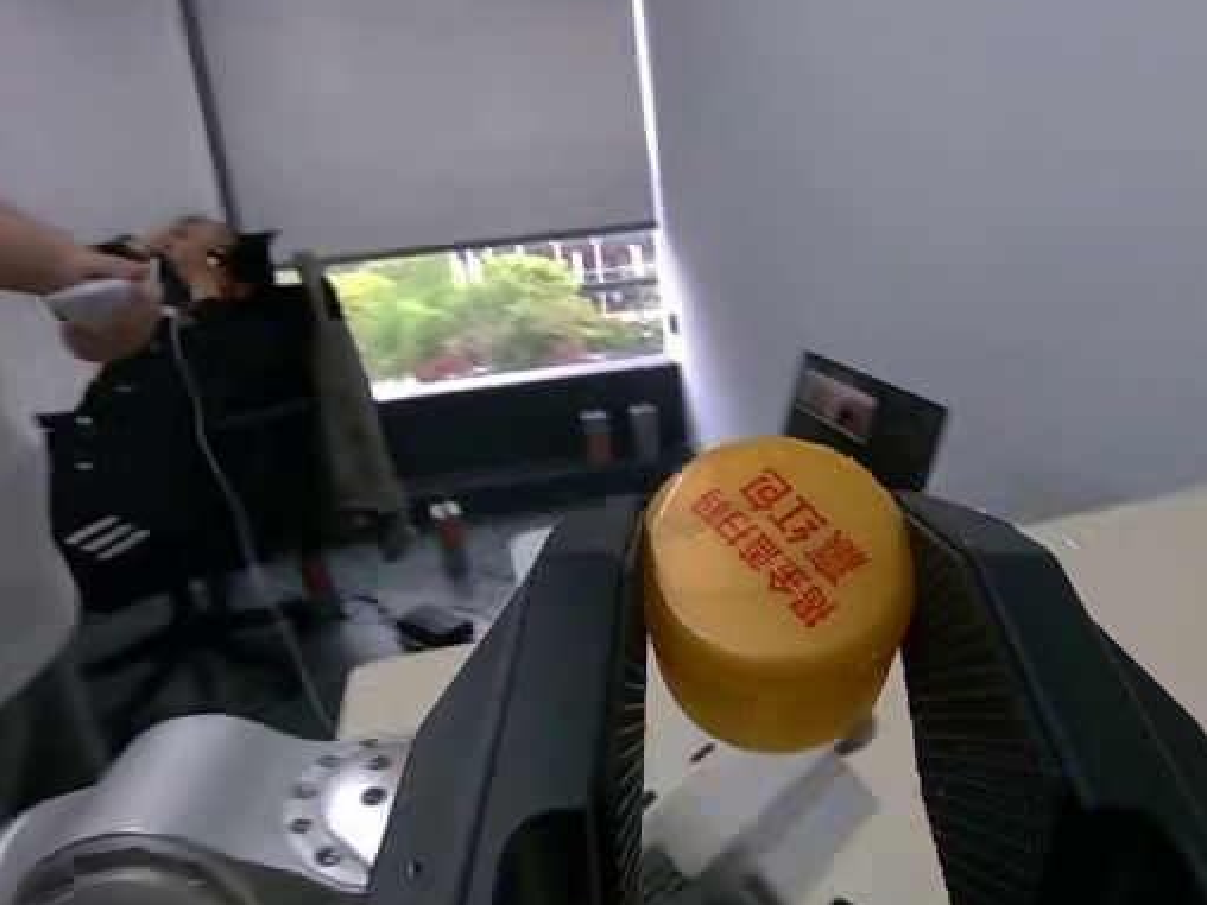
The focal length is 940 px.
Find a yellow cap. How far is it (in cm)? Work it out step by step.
Location: (780, 571)
Endpoints: (779, 438), (779, 749)
Size in the image = 749 − 438 = 311 px
Physical size ≈ 3.1 cm
Distance from the camera = focal length × physical size ÷ size in the image = 940 × 3.1 ÷ 311 = 9.4 cm
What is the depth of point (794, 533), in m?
0.09
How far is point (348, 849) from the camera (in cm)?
20.5
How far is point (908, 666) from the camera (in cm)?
9.2
